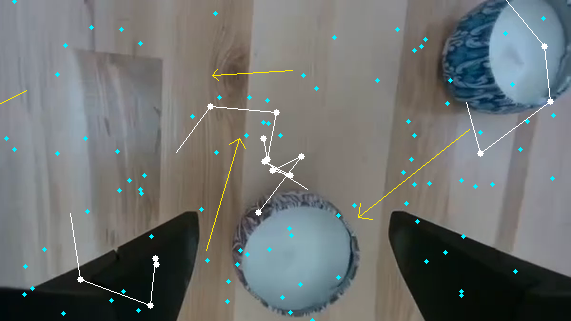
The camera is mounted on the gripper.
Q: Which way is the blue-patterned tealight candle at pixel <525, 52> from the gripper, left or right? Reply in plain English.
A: That's right.
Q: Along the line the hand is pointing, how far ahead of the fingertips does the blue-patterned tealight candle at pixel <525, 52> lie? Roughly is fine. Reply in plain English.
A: 73 millimeters.
